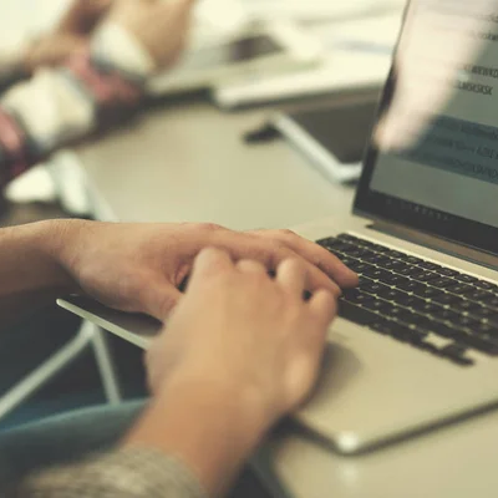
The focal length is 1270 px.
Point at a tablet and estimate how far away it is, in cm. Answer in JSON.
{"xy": [240, 59], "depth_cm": 156.6}
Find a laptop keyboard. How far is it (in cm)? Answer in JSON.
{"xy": [442, 306], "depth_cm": 89.5}
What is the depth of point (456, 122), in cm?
102.6
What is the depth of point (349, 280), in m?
0.94
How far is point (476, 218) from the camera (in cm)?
99.7
